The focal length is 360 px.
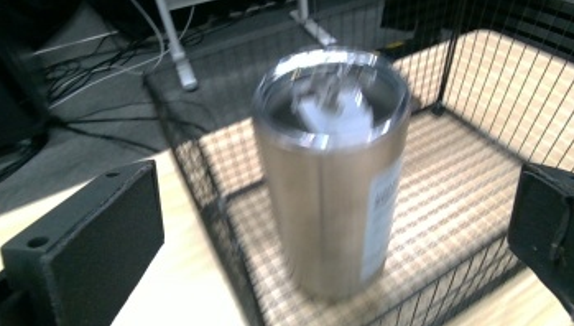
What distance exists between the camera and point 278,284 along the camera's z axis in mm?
300

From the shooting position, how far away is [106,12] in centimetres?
184.8

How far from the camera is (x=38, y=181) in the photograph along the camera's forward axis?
134.8cm

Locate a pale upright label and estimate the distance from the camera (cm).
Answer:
[380,218], 21.7 cm

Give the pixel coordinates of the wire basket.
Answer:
[530, 63]

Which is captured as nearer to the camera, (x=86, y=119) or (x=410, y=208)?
(x=410, y=208)

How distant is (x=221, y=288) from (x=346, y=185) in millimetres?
177

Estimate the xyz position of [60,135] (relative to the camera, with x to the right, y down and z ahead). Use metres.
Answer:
(-0.955, -0.115, 1.537)

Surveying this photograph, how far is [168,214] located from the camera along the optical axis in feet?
1.21

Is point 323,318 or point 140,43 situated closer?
point 323,318

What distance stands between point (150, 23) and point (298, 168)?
1984 millimetres

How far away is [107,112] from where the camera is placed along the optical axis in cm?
163.2

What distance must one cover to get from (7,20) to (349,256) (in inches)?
77.05

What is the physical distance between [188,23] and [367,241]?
2030 millimetres

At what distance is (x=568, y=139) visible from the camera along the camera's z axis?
1.263 ft

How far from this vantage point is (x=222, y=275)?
0.31 m

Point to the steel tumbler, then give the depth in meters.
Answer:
[333,172], 0.175 meters

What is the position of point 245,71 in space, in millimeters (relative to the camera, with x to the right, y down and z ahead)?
(-201, -451, 1765)

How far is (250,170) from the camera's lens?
0.40 metres
